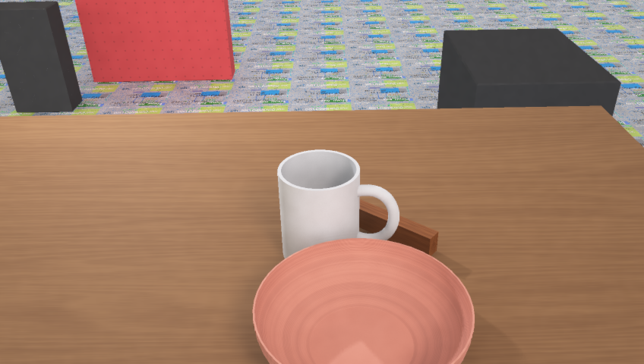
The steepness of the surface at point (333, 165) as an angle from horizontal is 90°.
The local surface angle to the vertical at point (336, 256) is 23°.
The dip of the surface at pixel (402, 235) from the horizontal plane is 90°.
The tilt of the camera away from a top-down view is 59°.
